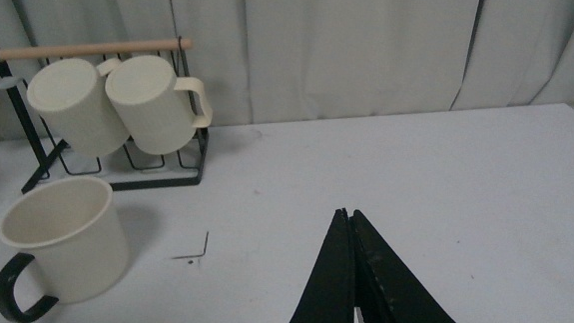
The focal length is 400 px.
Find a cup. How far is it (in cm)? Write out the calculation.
Position in the image: (63, 225)
Edges: (31, 191), (75, 301)
Span in the image = sqrt((75 - 31)^2 + (301 - 191)^2) = 118 px
Actual span ≈ 11.3 cm
Depth = focal length * actual span / span in the image = 400 * 11.3 / 118 = 38.3 cm
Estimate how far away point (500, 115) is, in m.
0.672
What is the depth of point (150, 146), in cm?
48.0
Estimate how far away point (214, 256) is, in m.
0.424
